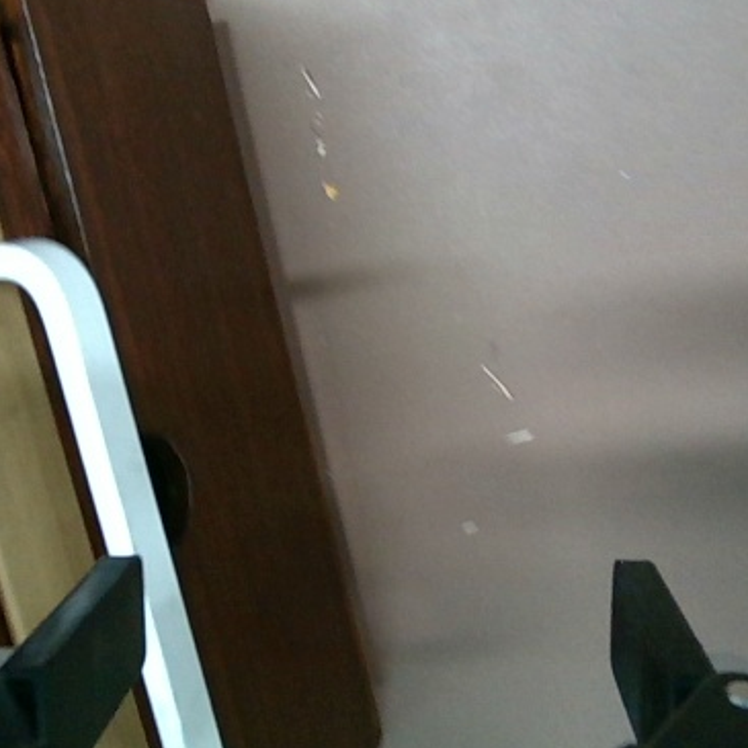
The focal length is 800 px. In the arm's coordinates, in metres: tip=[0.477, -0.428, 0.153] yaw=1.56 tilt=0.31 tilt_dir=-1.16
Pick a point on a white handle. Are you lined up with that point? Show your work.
White handle: at (39, 267)
Where the gripper would land: (517, 350)
Offset right in the image ≈ -0.083 m
Offset up in the image ≈ 0.061 m
Image right, in the arm's axes = (cos(yaw), sin(yaw)) = (cos(1.56), sin(1.56)) = (0.011, 1.000)
Image up, in the arm's axes = (-sin(yaw), cos(yaw)) = (-1.000, 0.011)
Move = offset right × image right + offset up × image up = -0.083 × (0.011, 1.000) + 0.061 × (-1.000, 0.011) = (-0.062, -0.082) m
Target = tip + move = (0.477, -0.428) + (-0.062, -0.082) = (0.415, -0.510) m
Distance to move = √((-0.062)² + (-0.082)²) = 0.103 m
Lined up (within 0.02 m)? 0.103 ≥ 0.02, so no
